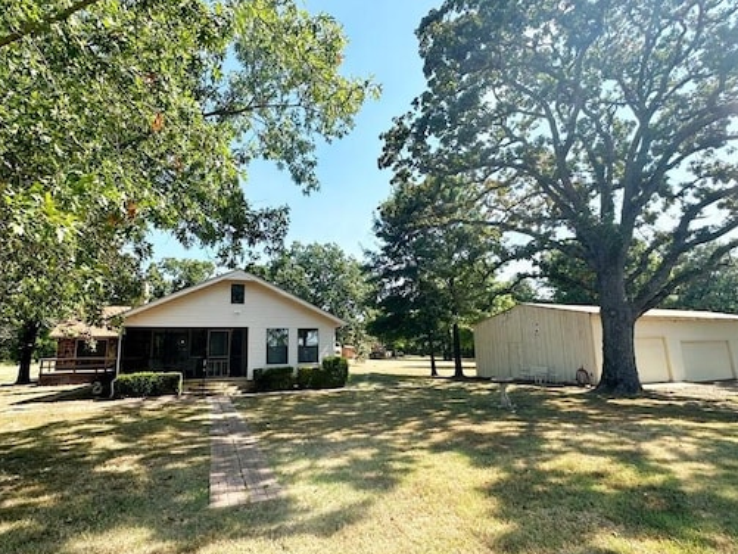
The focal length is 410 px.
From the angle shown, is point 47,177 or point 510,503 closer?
point 47,177

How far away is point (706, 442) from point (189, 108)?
989 centimetres

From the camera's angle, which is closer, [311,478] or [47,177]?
[47,177]

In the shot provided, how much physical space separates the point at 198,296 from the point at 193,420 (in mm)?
8093

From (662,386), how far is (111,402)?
2124 centimetres

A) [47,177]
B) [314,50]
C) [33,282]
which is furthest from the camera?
[314,50]

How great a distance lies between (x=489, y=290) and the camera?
23.8 m

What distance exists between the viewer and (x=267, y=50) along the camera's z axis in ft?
23.3

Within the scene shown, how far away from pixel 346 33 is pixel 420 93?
6558mm

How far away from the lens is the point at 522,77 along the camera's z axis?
13.3 m

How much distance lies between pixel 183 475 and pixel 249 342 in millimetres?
11824

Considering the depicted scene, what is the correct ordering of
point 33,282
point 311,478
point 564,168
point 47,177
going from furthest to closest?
point 564,168 > point 311,478 > point 33,282 > point 47,177

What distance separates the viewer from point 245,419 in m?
9.95

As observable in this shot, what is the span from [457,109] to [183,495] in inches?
475

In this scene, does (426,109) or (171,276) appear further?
(171,276)

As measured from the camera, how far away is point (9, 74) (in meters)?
3.47

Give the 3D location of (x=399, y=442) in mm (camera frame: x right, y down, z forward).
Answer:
(538, 3083, 7562)

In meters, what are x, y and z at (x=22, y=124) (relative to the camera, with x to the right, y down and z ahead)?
(-3.05, -1.34, 3.36)

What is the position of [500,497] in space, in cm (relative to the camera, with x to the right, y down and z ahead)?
(151, 259, 486)

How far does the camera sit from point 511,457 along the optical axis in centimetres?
650

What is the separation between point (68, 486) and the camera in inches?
202

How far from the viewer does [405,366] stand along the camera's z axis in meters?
36.0

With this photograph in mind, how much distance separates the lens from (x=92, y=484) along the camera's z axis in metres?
5.24
